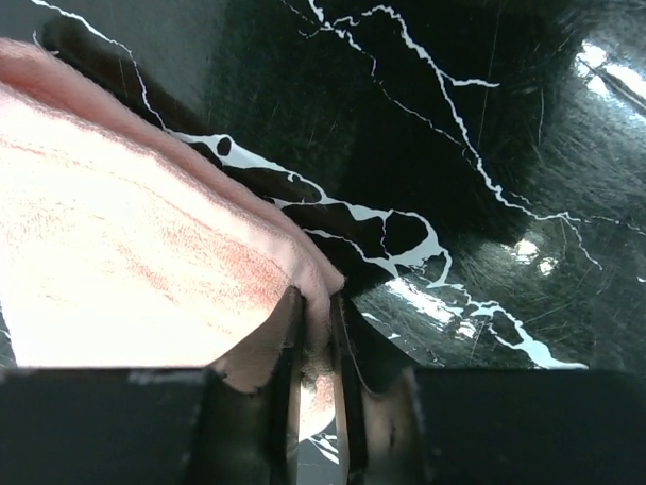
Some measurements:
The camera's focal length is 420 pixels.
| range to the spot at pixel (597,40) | 3 inches |
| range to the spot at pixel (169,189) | 5 inches |
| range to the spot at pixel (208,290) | 6 inches |
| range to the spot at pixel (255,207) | 5 inches |
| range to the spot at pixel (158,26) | 4 inches |
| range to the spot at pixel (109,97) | 5 inches |
